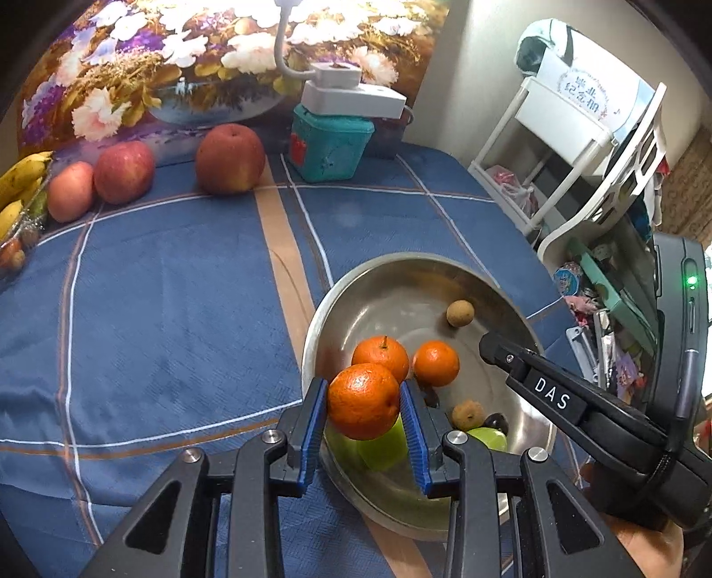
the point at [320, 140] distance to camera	0.249 m.
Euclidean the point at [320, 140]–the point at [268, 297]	0.181 m.
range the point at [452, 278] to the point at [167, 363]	0.253 m.
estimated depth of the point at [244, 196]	0.249 m.
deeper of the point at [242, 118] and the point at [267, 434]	The point at [242, 118].
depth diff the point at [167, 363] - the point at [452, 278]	-0.100 m.
